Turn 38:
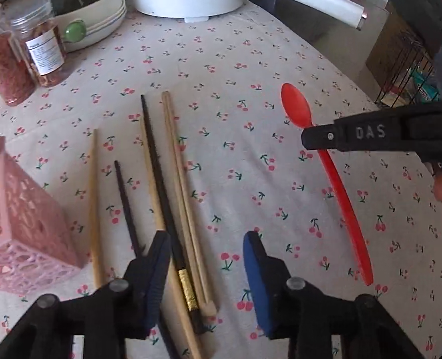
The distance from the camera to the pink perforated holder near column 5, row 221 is 86 mm.
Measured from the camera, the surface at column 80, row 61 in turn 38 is 290 mm away.
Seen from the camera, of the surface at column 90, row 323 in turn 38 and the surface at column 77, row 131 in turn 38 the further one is the surface at column 77, row 131 in turn 38.
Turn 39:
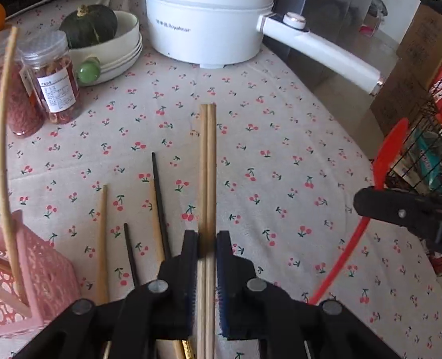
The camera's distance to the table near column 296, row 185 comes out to 284 mm.
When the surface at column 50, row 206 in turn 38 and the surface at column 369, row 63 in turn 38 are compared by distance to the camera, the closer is the surface at column 50, row 206 in turn 38.
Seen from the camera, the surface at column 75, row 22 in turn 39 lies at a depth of 258 mm.
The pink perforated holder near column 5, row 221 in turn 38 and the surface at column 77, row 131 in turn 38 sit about 171 mm from each other.
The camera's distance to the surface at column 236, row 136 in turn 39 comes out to 313 mm.
